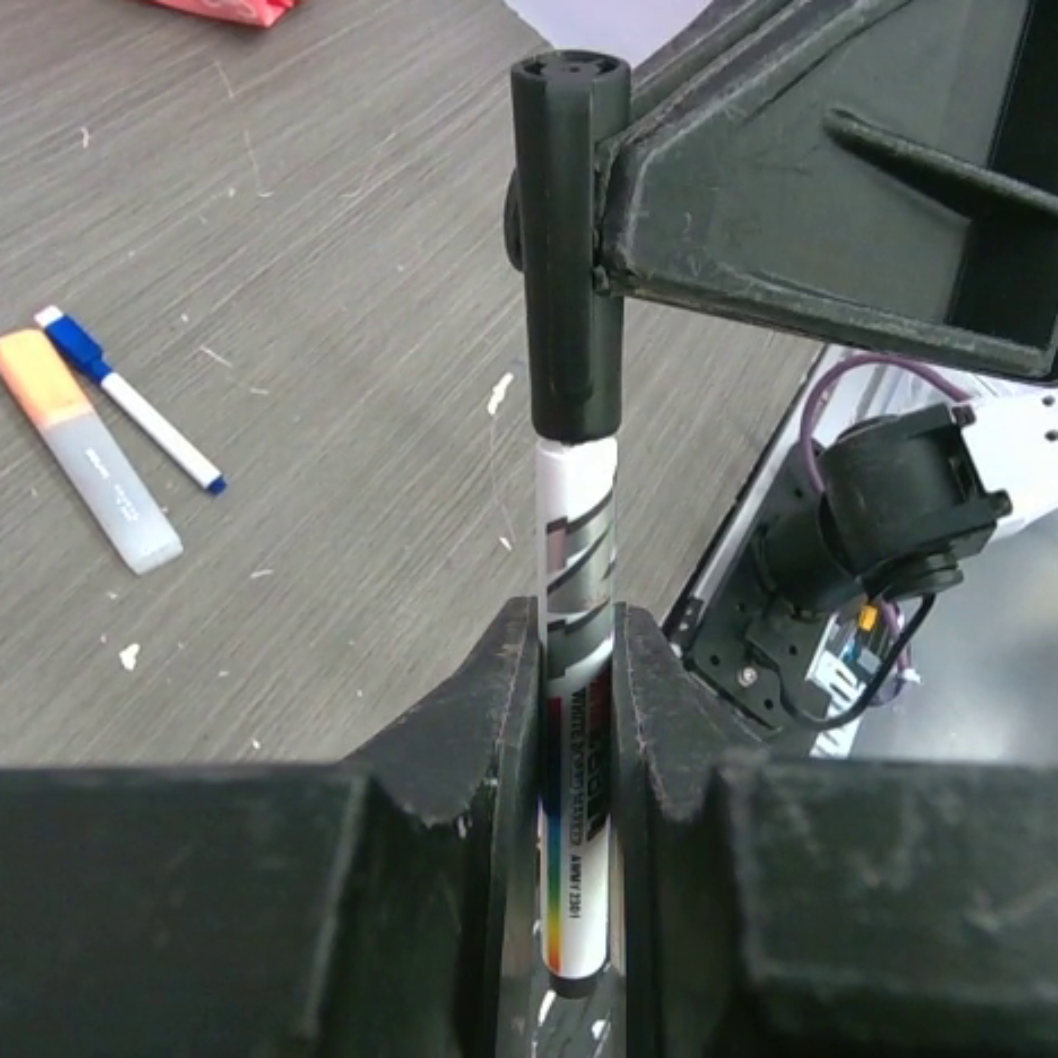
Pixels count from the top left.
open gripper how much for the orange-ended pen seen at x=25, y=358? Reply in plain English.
Around 0.023 meters, I'd say.

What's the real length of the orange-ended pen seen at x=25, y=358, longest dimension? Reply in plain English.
0.118 meters end to end.

